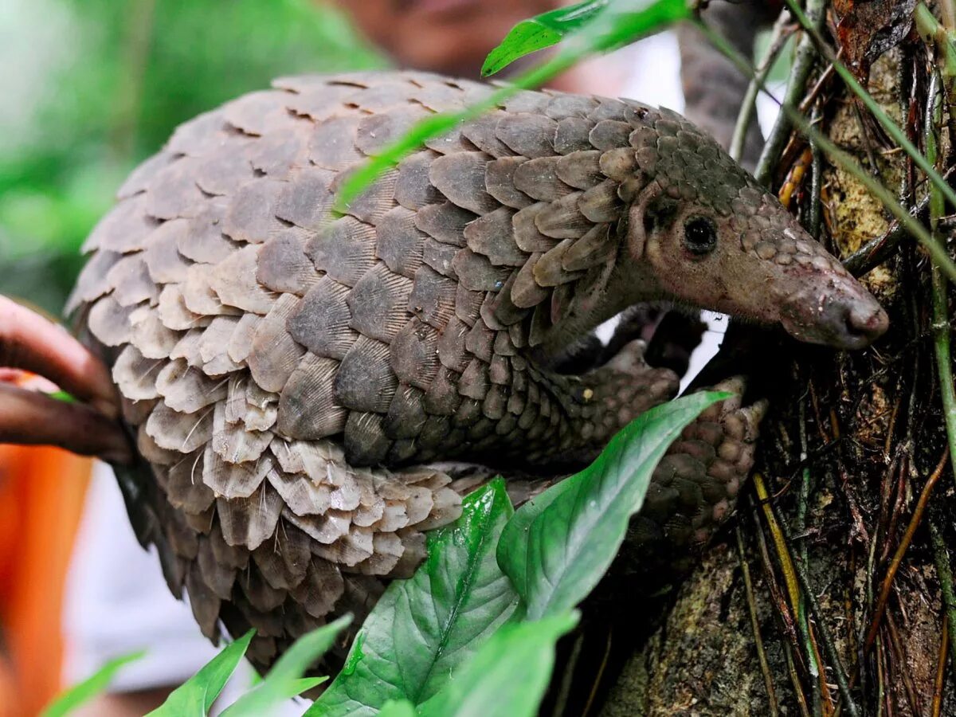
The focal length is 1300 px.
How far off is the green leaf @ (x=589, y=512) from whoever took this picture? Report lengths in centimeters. Looks like 40.5 cm.
